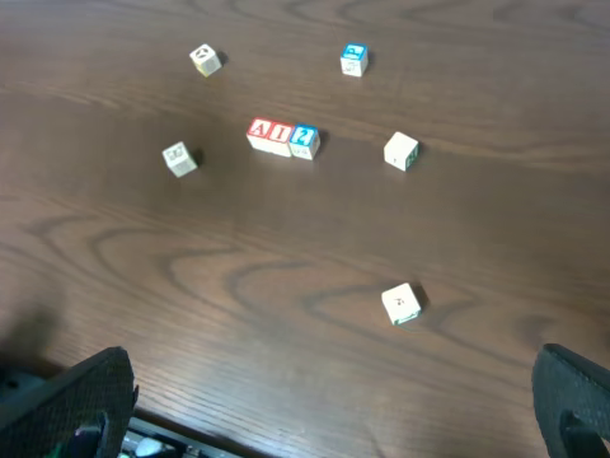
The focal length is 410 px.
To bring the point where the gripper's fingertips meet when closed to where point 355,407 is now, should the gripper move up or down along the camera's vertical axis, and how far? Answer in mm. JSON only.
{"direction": "down", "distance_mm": 145}

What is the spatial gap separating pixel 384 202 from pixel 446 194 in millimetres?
75

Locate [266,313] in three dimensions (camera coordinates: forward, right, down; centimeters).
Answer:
(47.3, -4.3, 9.6)

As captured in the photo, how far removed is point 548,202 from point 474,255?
0.11 metres

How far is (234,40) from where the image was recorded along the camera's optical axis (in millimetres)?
673

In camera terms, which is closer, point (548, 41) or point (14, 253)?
point (548, 41)

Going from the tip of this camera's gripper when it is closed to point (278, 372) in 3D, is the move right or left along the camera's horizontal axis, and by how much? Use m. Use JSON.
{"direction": "left", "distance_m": 0.032}

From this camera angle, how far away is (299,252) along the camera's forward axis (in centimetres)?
49.5

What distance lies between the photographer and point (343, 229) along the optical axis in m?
0.49

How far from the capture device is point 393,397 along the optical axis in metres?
0.41

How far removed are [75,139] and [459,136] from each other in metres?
0.57

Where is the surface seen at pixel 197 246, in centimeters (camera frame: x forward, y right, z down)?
(52.8, -13.4, 2.2)

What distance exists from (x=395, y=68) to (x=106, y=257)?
47.2 centimetres

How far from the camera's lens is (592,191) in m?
0.45

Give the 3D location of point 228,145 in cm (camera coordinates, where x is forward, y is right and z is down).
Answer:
(58.4, -10.7, -11.7)

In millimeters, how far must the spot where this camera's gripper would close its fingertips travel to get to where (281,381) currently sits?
367

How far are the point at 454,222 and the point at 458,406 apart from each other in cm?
19.8

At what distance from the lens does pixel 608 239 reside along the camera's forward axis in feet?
1.39

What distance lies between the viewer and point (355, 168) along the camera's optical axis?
52.6 centimetres

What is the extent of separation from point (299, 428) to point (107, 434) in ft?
1.20

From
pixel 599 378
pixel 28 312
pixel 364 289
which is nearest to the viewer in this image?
pixel 599 378

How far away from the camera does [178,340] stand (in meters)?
0.48

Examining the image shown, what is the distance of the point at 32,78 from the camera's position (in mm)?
735

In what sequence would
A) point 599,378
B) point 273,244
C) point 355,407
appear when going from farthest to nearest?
point 273,244, point 355,407, point 599,378

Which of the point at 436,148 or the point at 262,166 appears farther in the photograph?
the point at 262,166

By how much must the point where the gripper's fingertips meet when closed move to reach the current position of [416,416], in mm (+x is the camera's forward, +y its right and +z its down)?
(302, 104, 149)

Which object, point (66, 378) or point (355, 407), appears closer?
point (66, 378)
